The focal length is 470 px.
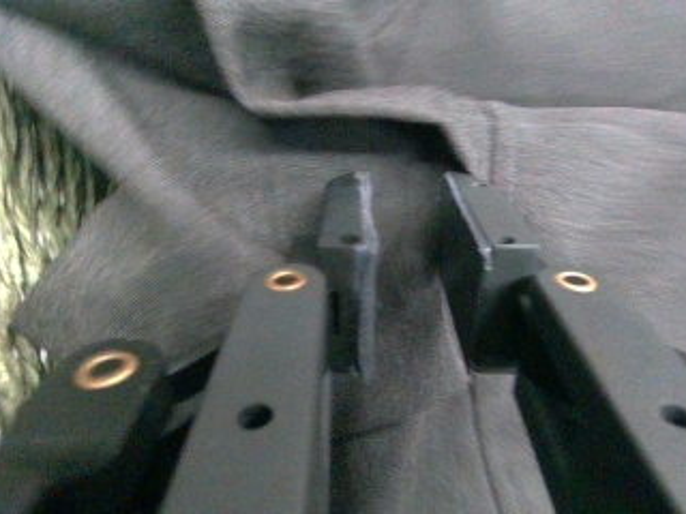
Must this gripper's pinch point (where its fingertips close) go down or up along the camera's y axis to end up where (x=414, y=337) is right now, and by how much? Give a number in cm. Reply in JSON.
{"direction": "down", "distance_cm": 2.2}

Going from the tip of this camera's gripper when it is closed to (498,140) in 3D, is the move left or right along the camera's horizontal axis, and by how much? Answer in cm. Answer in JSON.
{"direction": "right", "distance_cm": 2.4}

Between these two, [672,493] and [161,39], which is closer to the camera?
[672,493]

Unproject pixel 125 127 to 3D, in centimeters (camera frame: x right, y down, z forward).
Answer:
(-4.5, -2.7, 9.9)

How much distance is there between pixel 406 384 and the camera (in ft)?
0.345

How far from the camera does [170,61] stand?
3.91 inches

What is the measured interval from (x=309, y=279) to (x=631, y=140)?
0.094 m

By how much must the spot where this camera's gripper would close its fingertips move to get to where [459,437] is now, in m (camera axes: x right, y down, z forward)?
(0.016, 0.049, 0.005)

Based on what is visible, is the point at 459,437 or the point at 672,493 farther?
the point at 459,437

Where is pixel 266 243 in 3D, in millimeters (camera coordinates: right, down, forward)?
(-16, -3, 101)

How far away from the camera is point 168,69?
0.331ft

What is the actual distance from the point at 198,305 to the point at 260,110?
4.2cm

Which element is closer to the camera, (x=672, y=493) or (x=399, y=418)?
(x=672, y=493)

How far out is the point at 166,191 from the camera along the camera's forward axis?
3.88 inches

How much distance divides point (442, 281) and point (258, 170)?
0.047 metres

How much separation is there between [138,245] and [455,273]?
0.209 feet

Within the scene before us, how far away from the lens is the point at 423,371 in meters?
0.105

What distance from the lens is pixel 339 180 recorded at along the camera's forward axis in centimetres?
10.1

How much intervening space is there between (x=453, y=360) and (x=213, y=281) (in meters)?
0.055

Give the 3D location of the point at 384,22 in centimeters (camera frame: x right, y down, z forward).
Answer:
(1.1, -6.3, 12.3)

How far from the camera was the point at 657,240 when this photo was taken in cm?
10.7

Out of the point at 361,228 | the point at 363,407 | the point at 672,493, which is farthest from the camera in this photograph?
the point at 363,407

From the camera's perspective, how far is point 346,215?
87 millimetres

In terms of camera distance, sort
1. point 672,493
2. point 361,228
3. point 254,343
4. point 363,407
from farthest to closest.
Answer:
point 363,407, point 361,228, point 254,343, point 672,493

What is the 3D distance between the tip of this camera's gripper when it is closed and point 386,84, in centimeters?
4.6

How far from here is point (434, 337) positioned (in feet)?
0.327

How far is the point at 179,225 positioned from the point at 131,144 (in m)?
0.020
